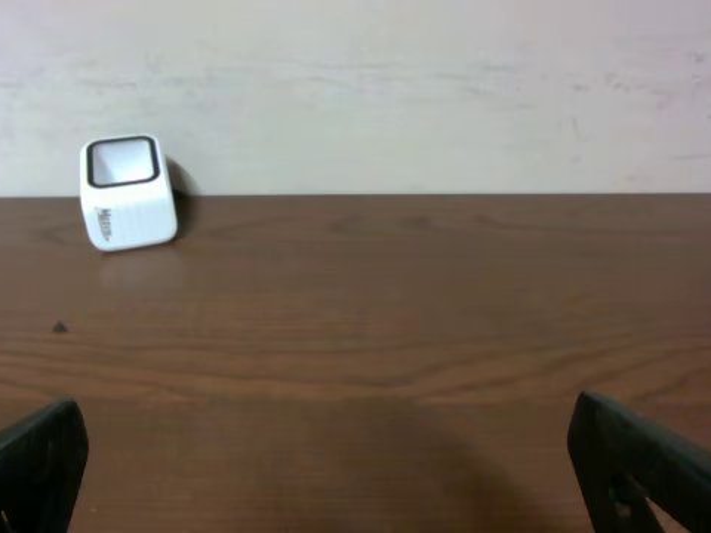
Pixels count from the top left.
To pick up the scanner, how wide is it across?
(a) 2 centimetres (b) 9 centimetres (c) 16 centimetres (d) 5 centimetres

(b) 9 centimetres

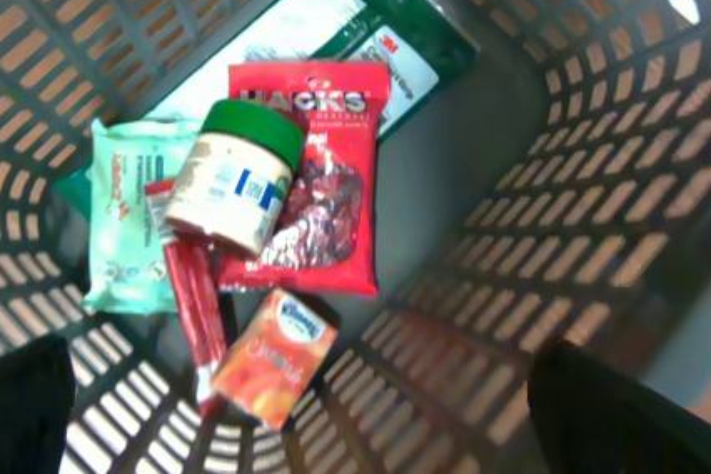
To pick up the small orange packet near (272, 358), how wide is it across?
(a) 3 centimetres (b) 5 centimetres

(b) 5 centimetres

